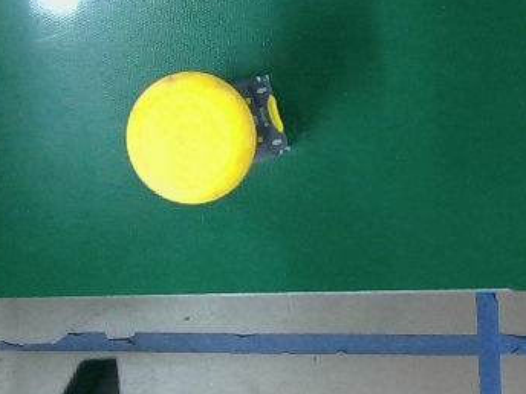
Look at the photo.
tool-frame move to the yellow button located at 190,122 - left 3.8 centimetres, up 4.9 centimetres, forward 5.8 centimetres
